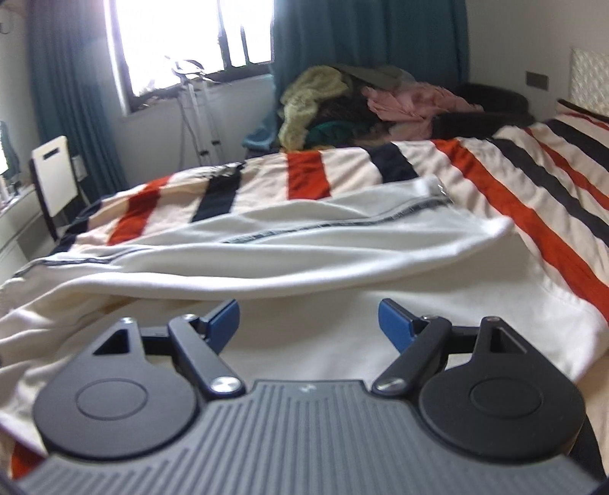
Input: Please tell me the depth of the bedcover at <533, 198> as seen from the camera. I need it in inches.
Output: 18.5
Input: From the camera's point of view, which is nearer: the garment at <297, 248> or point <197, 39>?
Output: garment at <297, 248>
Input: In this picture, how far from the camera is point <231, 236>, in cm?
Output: 46.9
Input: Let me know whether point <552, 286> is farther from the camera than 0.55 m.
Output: No.
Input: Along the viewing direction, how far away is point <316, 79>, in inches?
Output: 55.1
